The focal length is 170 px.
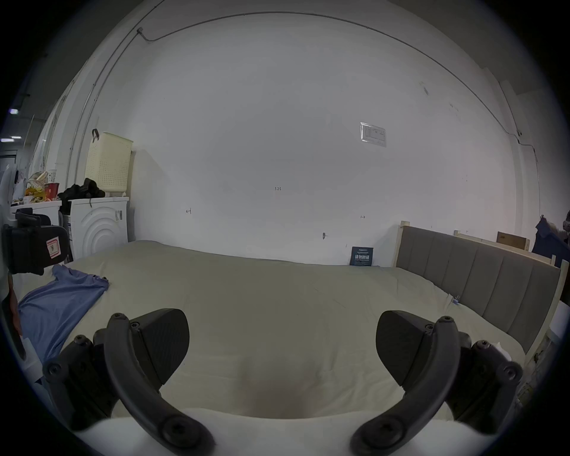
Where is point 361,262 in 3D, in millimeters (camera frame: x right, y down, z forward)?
(557, 251, 1137)

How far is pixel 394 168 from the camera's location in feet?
3.451

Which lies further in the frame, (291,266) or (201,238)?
(201,238)

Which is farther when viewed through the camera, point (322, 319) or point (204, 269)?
point (204, 269)

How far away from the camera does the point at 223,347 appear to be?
1.078ft

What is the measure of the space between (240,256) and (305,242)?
0.463 metres

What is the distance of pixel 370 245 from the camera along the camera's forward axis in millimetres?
1128

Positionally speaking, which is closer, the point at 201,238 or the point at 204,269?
the point at 204,269

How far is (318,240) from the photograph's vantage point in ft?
3.688

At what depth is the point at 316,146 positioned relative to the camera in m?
1.041

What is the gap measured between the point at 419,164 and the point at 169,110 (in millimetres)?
2159

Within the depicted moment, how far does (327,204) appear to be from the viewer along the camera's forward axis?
1.095 m

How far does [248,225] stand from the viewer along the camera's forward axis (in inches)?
43.75

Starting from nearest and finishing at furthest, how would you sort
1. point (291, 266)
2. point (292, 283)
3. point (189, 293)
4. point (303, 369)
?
point (303, 369) < point (189, 293) < point (292, 283) < point (291, 266)

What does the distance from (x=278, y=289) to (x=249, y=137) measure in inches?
38.20

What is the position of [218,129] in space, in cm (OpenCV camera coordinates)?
(-47.9, -71.3, 102.5)

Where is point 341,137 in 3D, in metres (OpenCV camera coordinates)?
(0.398, -0.640, 1.030)

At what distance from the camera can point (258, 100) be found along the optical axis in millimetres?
992

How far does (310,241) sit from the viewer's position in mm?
1125

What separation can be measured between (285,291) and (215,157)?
981 mm

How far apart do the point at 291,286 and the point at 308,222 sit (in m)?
0.506

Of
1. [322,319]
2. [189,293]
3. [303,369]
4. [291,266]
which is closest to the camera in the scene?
[303,369]

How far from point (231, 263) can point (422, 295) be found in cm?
101.3
